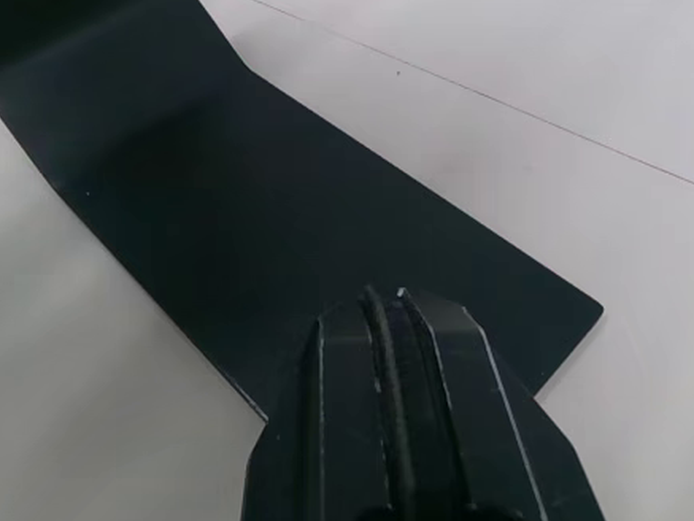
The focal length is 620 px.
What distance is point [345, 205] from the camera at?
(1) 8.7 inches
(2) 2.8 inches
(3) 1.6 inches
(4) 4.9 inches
(4) 4.9 inches
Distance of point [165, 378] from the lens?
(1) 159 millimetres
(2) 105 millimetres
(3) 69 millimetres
(2) 105 millimetres
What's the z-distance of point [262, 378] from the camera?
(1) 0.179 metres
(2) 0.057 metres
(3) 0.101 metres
(3) 0.101 metres
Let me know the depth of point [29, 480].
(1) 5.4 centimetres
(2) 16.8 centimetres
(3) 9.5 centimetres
(3) 9.5 centimetres
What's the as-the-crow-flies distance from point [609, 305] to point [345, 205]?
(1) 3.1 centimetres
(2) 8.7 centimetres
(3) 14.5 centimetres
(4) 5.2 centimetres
(4) 5.2 centimetres
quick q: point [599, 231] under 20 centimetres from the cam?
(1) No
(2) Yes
(2) Yes
